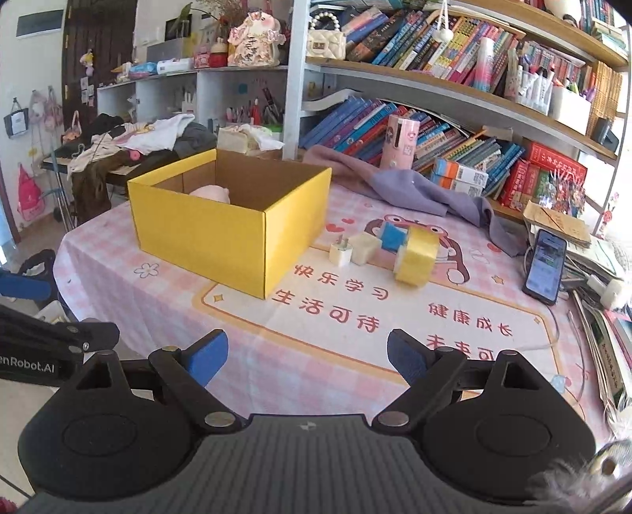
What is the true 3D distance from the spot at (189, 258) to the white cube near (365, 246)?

Around 26 centimeters

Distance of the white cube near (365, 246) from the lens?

Around 44 centimeters

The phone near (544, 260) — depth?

Around 43 centimeters

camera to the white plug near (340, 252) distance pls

Around 42 centimeters

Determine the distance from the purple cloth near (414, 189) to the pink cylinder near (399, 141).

Around 13 centimeters

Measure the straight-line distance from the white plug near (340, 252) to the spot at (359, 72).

Around 62 centimeters

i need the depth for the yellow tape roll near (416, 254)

Around 36 centimeters

